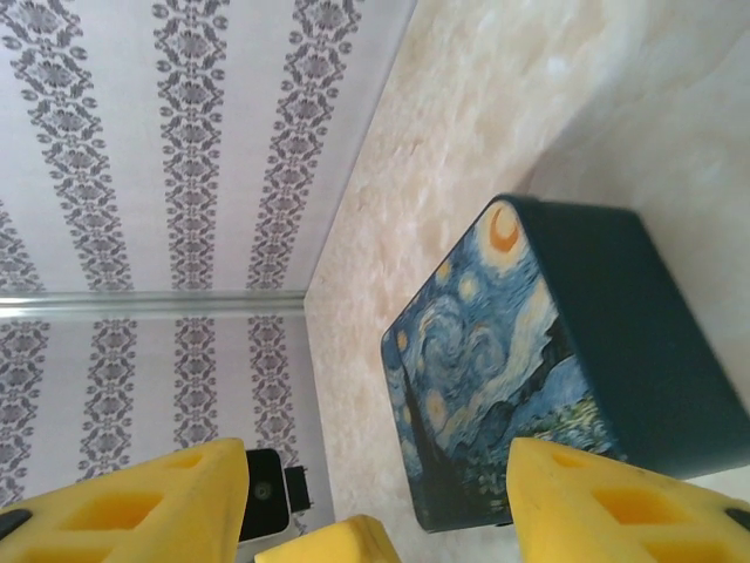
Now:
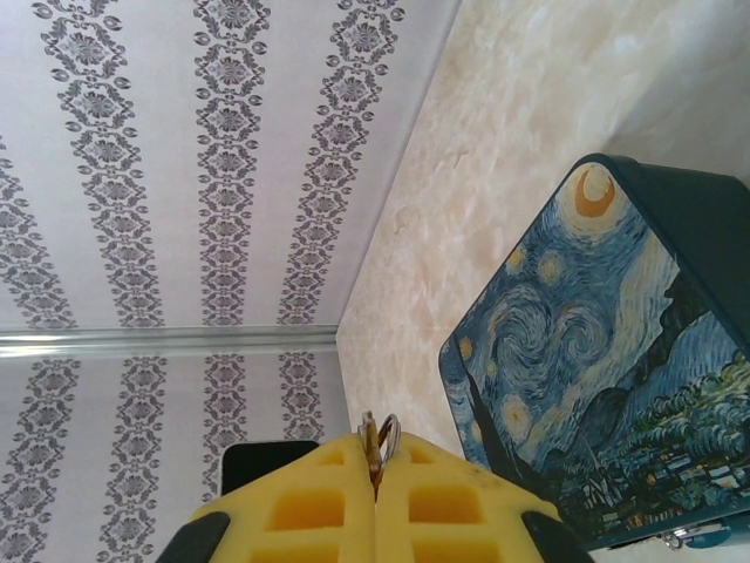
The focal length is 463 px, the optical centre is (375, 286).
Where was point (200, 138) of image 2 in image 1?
[163, 110]
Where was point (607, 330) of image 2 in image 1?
[504, 352]
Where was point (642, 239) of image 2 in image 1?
[534, 282]
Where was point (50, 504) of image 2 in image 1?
[26, 460]
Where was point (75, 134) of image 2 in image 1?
[32, 103]
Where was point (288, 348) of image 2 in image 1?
[258, 312]
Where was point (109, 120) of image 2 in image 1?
[67, 89]
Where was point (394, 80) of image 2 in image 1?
[358, 58]
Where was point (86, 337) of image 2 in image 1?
[54, 300]
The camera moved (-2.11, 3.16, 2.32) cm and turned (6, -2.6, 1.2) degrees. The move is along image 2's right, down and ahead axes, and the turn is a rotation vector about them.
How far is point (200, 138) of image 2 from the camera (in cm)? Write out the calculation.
Match in image 1: (163, 110)
Lens distortion: small
With the camera's turn undone = (163, 110) rotated by (-6, 2.6, -1.2) degrees = (191, 170)
Shift in y = 170 − 138 = 32 px
Pixels from centre = 170 − 286 = -116 px
Depth = (focal length × move down − pixels from centre × move ahead) ÷ shift = (463 × 3.16 − (-116) × 2.32) ÷ 32 = (1463.08 − (-269.12)) ÷ 32 = 1732.2 ÷ 32 = 54.1 cm
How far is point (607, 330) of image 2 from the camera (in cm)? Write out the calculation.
Match in image 1: (504, 352)
Lens distortion: small
With the camera's turn undone = (504, 352) rotated by (-6, 2.6, -1.2) degrees = (532, 401)
Shift in x = 532 − 607 = -75 px
Pixels from centre = 532 − 375 = 157 px
Depth = (focal length × move right − pixels from centre × move ahead) ÷ shift = (463 × (-2.11) − 157 × 2.32) ÷ (-75) = (-976.93 − 364.24) ÷ (-75) = -1341.17 ÷ (-75) = 17.9 cm
